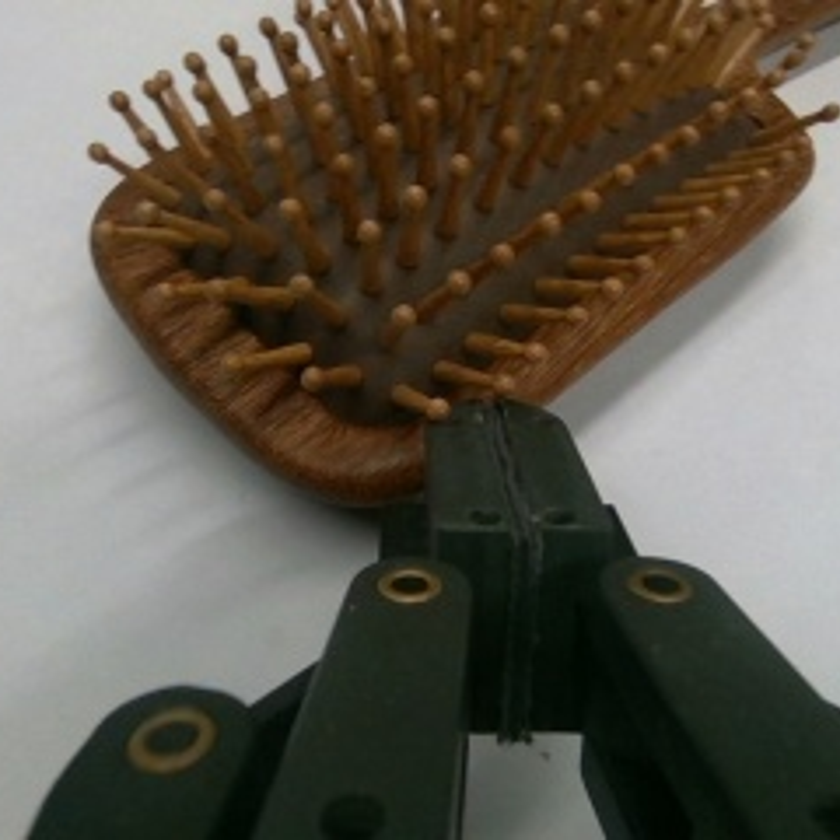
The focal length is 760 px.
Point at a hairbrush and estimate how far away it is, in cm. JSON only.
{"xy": [397, 236], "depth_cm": 11.0}
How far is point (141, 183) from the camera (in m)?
0.12
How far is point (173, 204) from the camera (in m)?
0.12
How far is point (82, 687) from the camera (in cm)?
10.4
